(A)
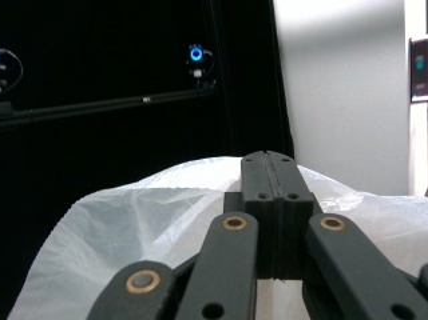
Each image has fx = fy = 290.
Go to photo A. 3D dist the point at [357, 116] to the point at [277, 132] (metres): 0.55
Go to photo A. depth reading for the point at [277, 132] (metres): 1.57
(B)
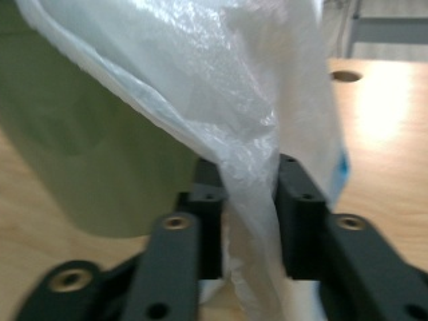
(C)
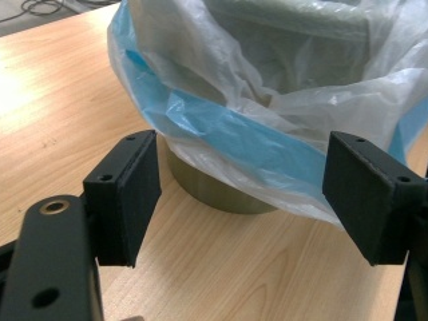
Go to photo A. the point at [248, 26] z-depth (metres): 1.51
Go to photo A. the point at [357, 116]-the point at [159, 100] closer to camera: point at [159, 100]
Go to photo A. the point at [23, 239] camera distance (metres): 1.10
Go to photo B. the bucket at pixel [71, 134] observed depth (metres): 0.17
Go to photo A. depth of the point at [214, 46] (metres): 1.58
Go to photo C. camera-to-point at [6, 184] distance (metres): 0.28
